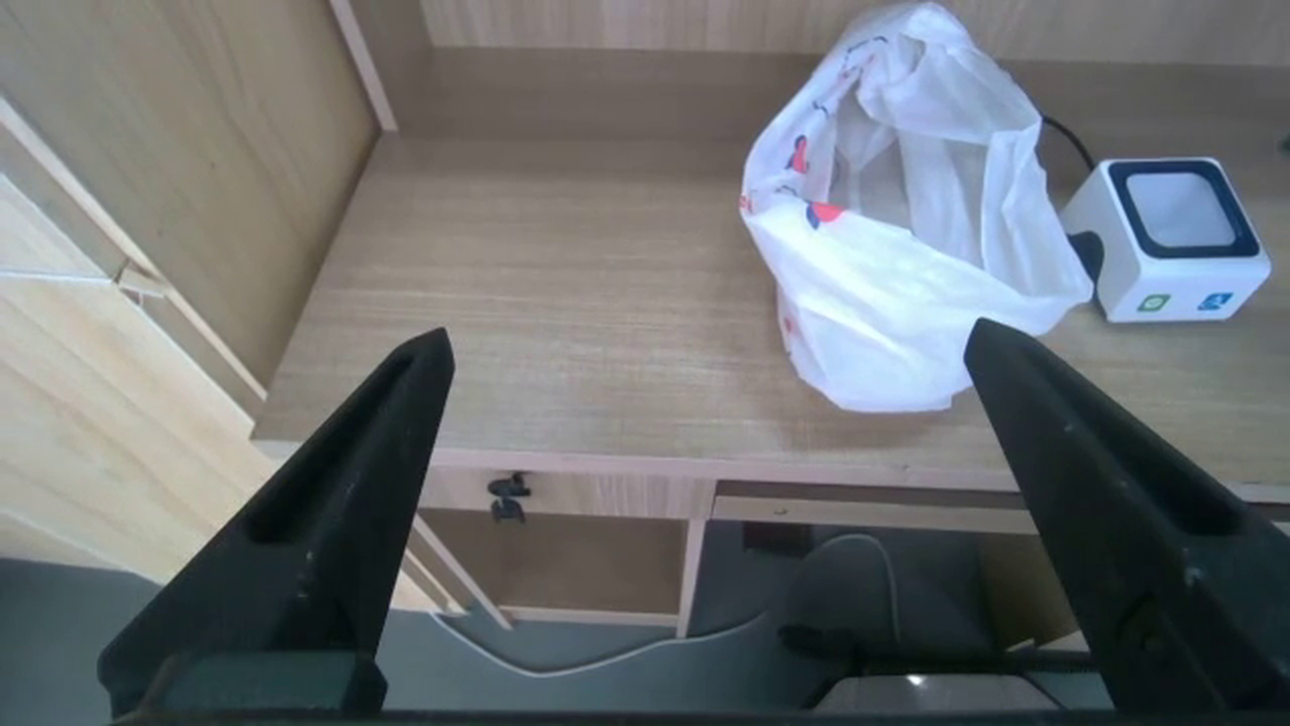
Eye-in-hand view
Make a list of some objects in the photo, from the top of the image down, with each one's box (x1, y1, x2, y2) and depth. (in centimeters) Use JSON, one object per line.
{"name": "wooden cabinet", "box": [0, 0, 1290, 633], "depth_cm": 44.8}
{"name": "white plastic bag", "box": [740, 2, 1092, 411], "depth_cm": 57.1}
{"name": "white cube device", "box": [1060, 159, 1272, 323], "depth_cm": 47.1}

